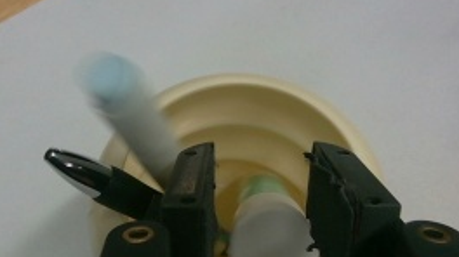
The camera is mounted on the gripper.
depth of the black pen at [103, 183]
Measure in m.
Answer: approx. 0.103 m
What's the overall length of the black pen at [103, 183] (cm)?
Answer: approx. 2.9 cm
